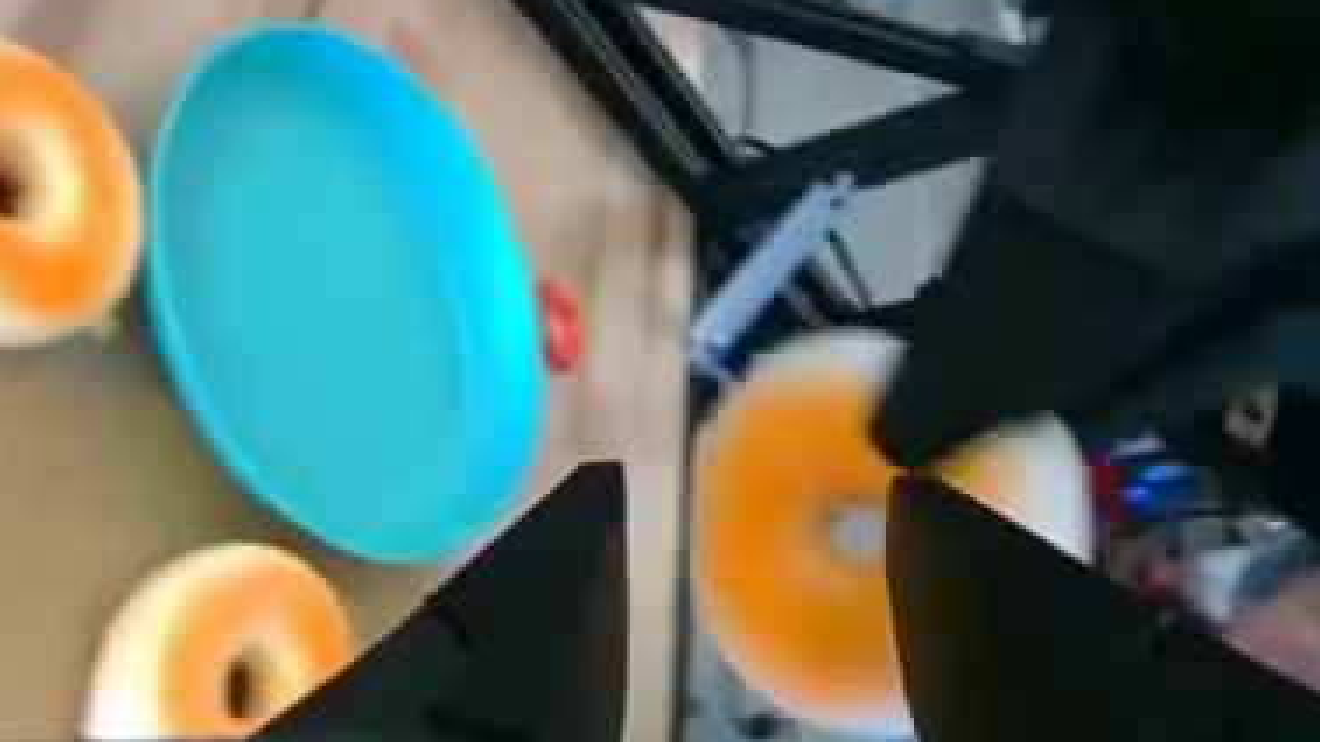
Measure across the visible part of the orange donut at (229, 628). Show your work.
Real span ≈ 7.3 cm
Opposite edges: (103, 642), (351, 642)
Span in pixels = 351 − 103 = 248 px
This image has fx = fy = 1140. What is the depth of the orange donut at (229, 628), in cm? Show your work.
Distance = focal length × real span / span in pixels = 1140 × 7.3 / 248 = 33.6 cm
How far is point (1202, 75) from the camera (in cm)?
13.8
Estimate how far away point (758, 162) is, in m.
0.72
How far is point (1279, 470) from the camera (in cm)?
19.6
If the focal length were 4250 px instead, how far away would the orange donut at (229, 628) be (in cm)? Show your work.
Distance = focal length × real span / span in pixels = 4250 × 7.3 / 248 = 125.1 cm
